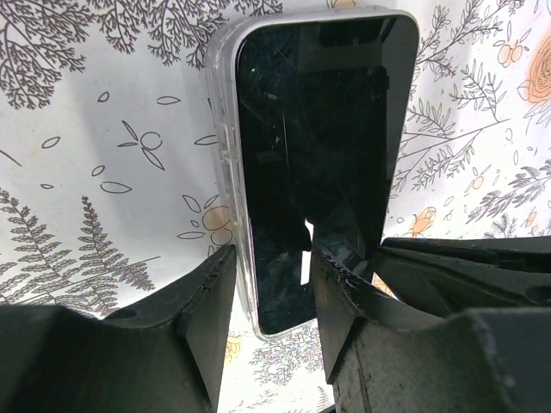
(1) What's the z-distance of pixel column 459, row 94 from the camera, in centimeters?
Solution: 17.2
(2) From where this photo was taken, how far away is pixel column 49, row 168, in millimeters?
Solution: 106
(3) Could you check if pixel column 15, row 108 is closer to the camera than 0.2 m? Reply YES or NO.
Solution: YES
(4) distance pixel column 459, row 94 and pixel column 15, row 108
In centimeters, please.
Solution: 18.9
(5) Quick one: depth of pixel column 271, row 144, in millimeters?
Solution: 120
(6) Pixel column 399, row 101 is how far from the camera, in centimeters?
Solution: 13.4
